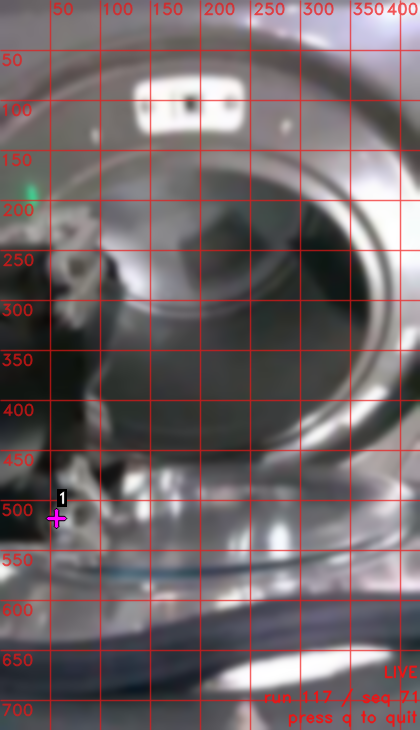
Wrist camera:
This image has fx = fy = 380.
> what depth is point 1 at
0.132 m
